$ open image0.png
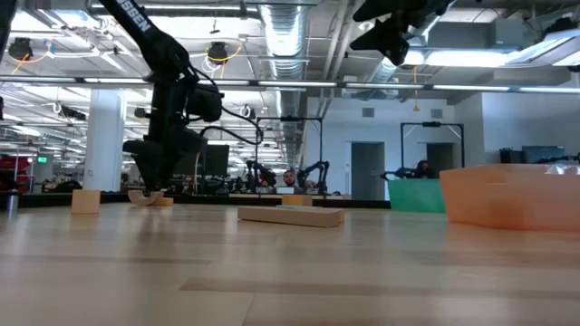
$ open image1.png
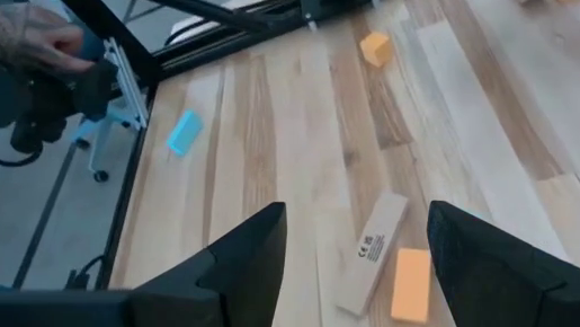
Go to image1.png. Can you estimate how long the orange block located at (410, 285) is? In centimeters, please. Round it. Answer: roughly 6 cm
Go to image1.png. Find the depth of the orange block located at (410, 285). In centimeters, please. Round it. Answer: roughly 32 cm
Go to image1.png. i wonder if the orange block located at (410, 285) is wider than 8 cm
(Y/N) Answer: N
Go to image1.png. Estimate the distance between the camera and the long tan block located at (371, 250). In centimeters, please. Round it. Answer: roughly 35 cm
